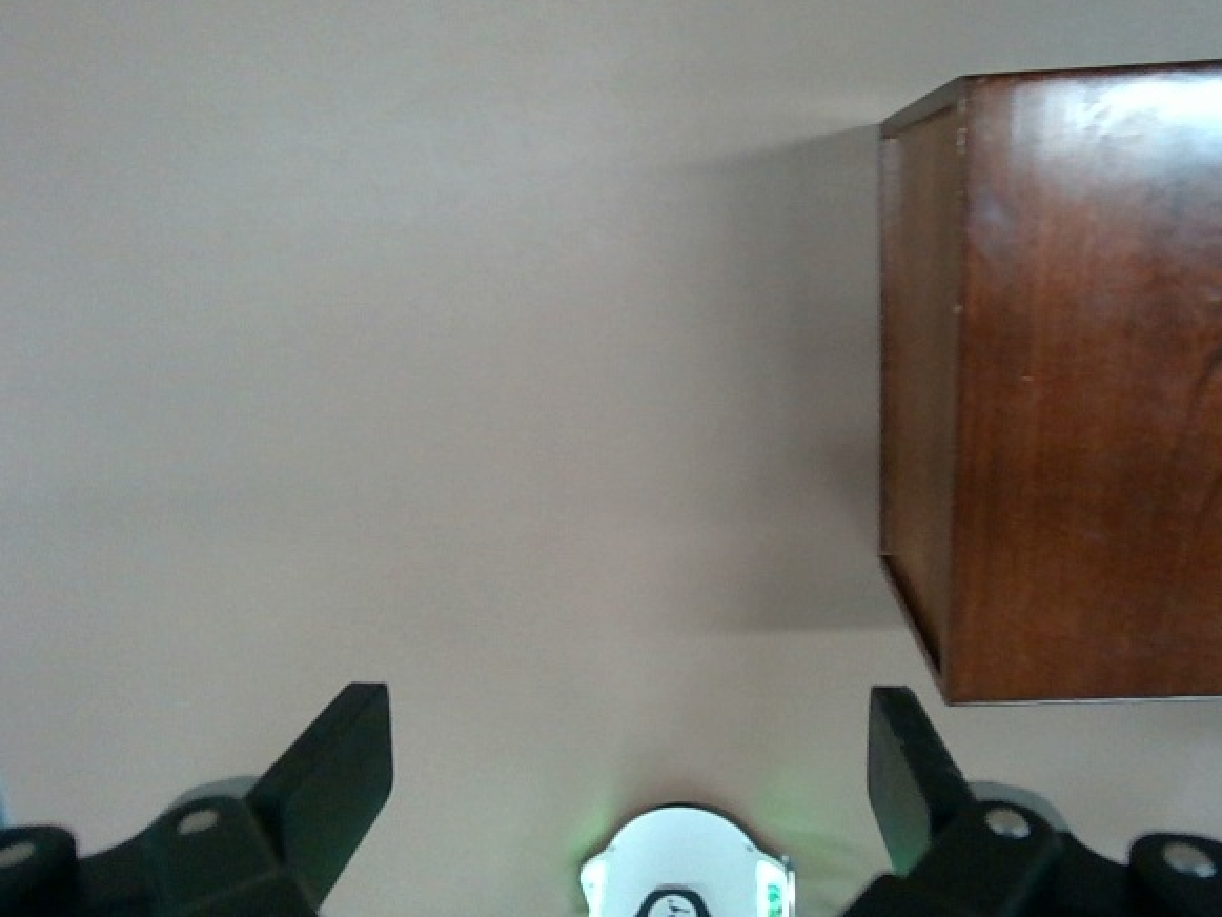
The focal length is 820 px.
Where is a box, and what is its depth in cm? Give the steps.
Position in the image: (1136, 371)
Endpoints: (1112, 70), (1112, 697)
Apparent size = 697 − 70 = 627 px
Actual size ≈ 33.8 cm
Distance from the camera = focal length × actual size ÷ apparent size = 820 × 33.8 ÷ 627 = 44.2 cm
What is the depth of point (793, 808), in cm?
73.6
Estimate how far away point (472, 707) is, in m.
0.727
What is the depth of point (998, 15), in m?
0.575
